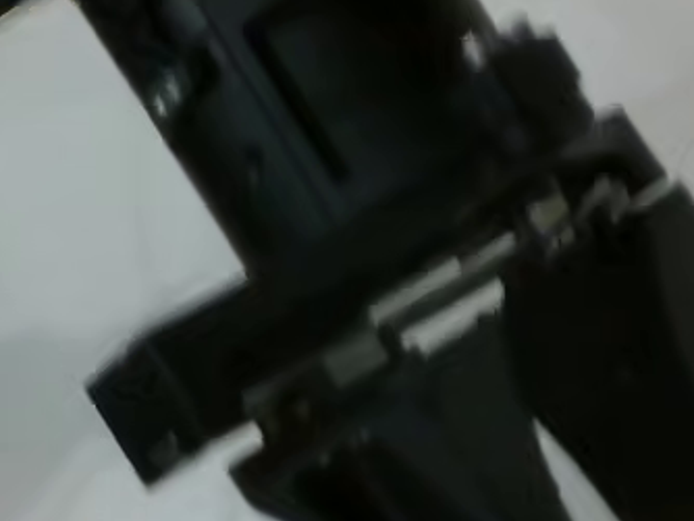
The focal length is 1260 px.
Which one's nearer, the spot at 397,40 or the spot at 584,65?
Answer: spot at 397,40
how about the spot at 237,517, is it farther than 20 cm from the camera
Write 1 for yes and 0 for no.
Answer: 1
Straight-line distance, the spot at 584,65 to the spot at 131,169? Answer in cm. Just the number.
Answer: 19.2
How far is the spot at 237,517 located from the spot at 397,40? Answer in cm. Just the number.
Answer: 20.8
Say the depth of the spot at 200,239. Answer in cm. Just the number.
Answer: 45.9
